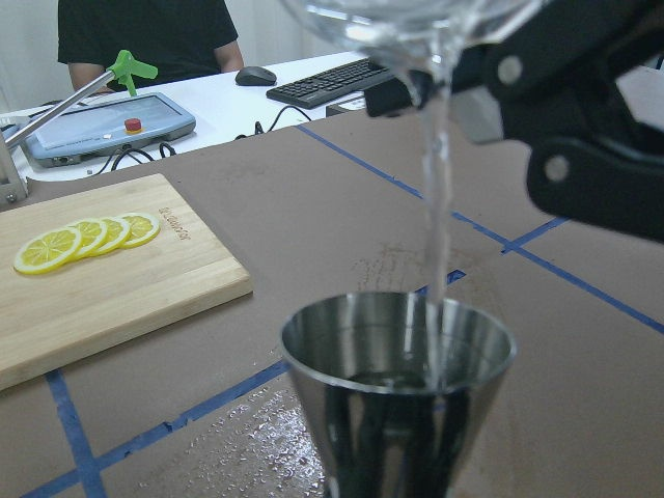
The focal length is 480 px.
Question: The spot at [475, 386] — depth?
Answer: Seen from the camera, the spot at [475, 386] lies at a depth of 0.189 meters.

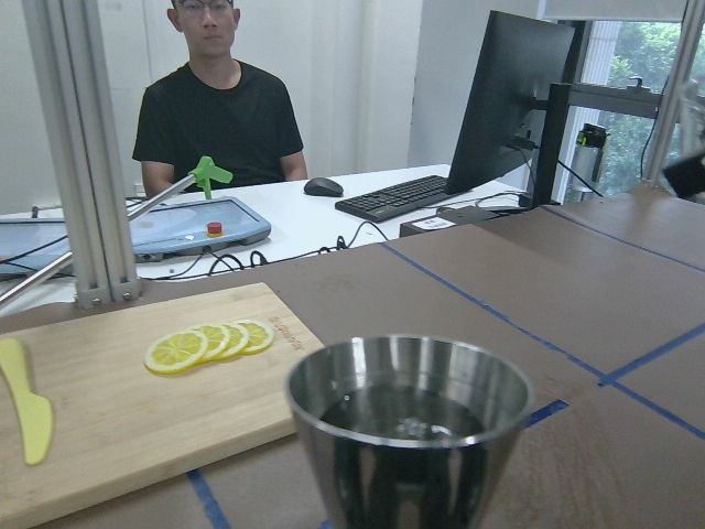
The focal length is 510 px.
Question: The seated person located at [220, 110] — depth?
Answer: Seen from the camera, the seated person located at [220, 110] lies at a depth of 1.539 meters.

